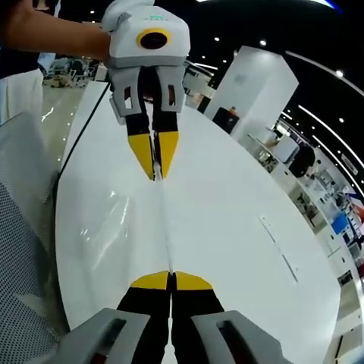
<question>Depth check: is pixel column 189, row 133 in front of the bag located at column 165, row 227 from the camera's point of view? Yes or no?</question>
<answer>no</answer>
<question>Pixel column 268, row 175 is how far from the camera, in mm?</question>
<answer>1025 mm</answer>
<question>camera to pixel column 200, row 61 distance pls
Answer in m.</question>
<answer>4.816 m</answer>
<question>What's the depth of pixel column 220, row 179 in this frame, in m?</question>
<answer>0.592 m</answer>
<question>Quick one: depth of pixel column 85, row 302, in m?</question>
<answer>0.141 m</answer>
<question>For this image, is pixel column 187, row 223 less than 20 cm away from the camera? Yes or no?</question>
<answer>no</answer>
